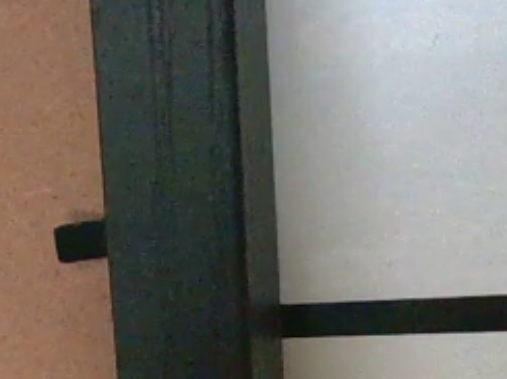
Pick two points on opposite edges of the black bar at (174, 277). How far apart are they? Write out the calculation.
Physical size: about 1.8 cm
Edge pixels: (113, 281), (276, 273)
Apparent size = sqrt((276 - 113)^2 + (281 - 273)^2) = 163 px
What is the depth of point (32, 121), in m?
0.10
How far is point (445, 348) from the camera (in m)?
0.09
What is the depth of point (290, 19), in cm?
9.0
